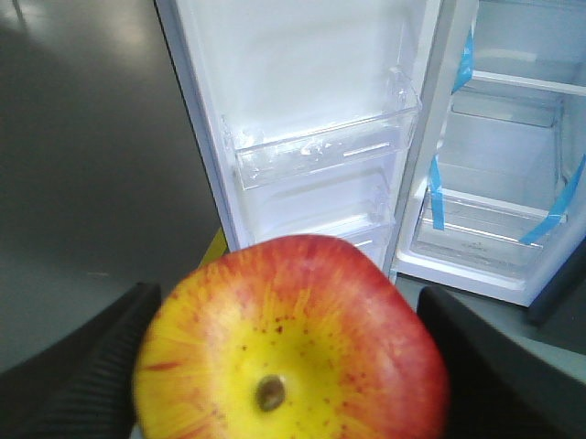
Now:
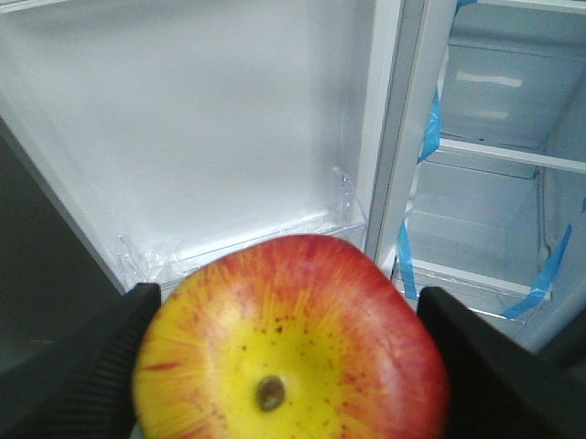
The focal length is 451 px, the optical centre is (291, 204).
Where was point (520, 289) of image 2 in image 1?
[539, 213]
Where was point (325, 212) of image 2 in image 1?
[379, 113]
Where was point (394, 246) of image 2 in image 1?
[425, 178]
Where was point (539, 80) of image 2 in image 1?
[559, 31]
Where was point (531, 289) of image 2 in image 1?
[549, 213]
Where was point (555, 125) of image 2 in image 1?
[572, 76]
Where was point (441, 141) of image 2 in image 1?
[474, 72]
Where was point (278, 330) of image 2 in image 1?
moved
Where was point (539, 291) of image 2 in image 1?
[556, 215]
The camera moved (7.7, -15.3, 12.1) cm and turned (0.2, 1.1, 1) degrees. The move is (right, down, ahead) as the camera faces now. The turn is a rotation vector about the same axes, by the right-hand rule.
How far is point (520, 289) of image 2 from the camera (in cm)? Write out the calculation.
In image 1: (539, 213)
Lens distortion: small
Without the rotation = (539, 213) rotated by (-0.2, -1.1, -1) degrees = (528, 210)
Disparity in y = 210 − 289 = -79 px
Pixels from centre = 210 − 204 = 6 px
Depth = (focal length × move down − pixels from centre × move ahead) / disparity = (451 × (-15.3) − 6 × 12.1) / (-79) = (-6900.3 − 72.6) / (-79) = -6972.9 / (-79) = 88.3 cm
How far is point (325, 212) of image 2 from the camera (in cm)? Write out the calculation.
In image 1: (379, 113)
Lens distortion: small
Without the rotation = (379, 113) rotated by (-0.2, -1.1, -1) degrees = (368, 114)
Disparity in y = 114 − 212 = -98 px
Pixels from centre = 114 − 204 = -90 px
Depth = (focal length × move down − pixels from centre × move ahead) / disparity = (451 × (-15.3) − (-90) × 12.1) / (-98) = (-6900.3 − (-1089)) / (-98) = -5811.3 / (-98) = 59.3 cm
